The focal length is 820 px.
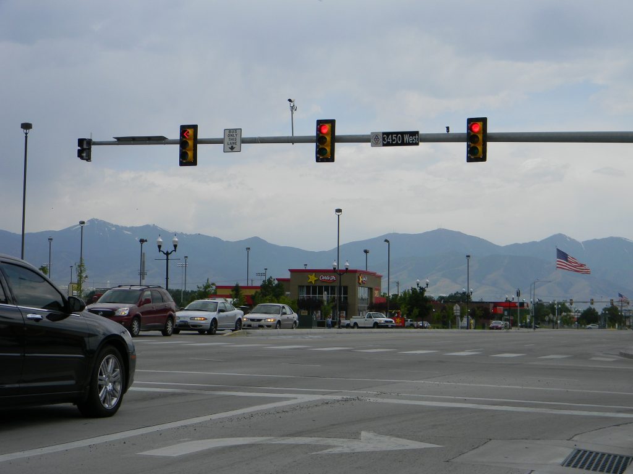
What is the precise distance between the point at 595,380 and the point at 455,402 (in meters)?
6.01

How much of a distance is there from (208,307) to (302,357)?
15.7m

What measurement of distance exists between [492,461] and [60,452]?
377 centimetres

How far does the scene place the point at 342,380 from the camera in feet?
47.8

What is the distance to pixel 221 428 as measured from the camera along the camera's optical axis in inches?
341

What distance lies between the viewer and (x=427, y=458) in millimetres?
7137

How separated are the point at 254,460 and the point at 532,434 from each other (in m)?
3.38

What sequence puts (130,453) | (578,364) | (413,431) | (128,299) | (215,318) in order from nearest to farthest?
(130,453)
(413,431)
(578,364)
(128,299)
(215,318)

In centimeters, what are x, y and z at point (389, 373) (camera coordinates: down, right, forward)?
(277, 149, 1659)

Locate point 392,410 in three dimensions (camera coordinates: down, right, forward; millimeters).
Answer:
(2217, 965, 10398)

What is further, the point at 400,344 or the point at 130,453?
the point at 400,344

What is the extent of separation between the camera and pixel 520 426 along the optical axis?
9.24m

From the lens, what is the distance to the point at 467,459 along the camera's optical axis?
7.14 m

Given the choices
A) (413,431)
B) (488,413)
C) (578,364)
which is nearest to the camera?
(413,431)

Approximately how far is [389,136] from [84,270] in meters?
50.2

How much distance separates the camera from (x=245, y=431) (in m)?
8.45

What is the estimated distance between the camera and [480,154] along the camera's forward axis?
2156 cm

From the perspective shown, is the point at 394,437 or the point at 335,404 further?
the point at 335,404

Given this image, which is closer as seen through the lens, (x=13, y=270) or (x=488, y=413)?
(x=13, y=270)

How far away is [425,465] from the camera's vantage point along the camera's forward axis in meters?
6.84

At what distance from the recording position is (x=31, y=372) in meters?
7.98

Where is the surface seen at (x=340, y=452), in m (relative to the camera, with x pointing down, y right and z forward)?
(1.94, 0.22, 7.32)

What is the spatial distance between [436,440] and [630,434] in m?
2.39
